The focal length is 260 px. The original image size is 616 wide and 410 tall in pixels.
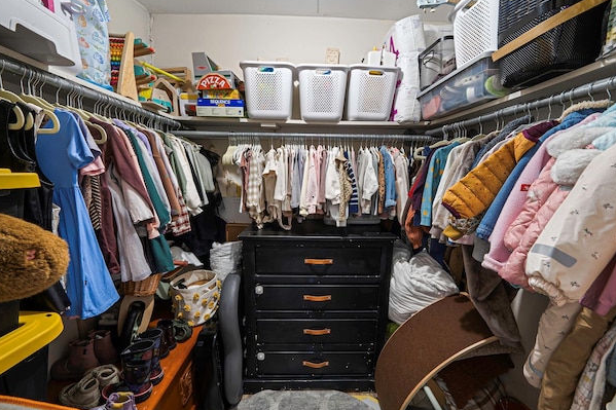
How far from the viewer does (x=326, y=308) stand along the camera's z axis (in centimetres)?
163

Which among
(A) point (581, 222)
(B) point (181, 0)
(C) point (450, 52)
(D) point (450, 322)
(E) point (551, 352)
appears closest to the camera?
(A) point (581, 222)

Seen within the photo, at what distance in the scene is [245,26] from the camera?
1.93m

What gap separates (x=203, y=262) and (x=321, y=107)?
1.40 m

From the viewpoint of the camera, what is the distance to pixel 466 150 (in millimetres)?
1033

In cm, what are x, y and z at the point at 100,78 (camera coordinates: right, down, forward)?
(-93, -57, 117)

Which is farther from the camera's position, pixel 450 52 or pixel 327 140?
pixel 327 140

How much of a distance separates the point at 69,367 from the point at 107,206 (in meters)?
0.82

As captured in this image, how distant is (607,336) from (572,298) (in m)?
0.18

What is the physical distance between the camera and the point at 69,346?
1214 millimetres

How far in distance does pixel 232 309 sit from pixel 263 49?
1.85 meters

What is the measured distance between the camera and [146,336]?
1290 mm

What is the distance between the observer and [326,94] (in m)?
1.57

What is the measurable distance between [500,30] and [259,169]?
1318 mm

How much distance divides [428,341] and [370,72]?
149 cm

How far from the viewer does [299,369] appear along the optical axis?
1.69m

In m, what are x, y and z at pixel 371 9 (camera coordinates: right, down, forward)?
(0.46, -1.39, 1.80)

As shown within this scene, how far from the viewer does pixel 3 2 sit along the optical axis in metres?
0.69

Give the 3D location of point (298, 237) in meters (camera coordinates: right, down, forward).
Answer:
(-0.05, 0.20, 1.56)

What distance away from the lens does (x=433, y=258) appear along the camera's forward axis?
5.11ft

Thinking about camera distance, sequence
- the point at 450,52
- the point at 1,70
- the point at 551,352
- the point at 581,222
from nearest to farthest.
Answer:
1. the point at 581,222
2. the point at 551,352
3. the point at 1,70
4. the point at 450,52

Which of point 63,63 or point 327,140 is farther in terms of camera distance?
point 327,140
